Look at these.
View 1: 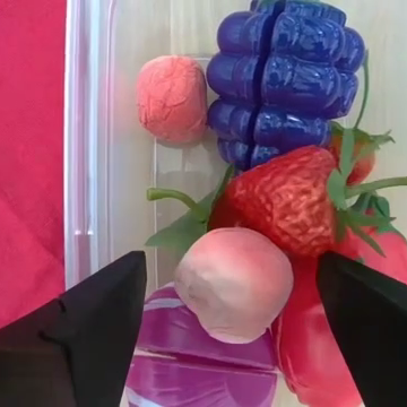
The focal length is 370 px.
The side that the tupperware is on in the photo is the left.
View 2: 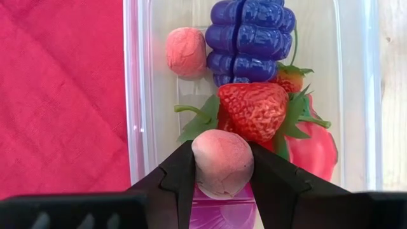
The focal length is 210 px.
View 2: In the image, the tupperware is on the right.
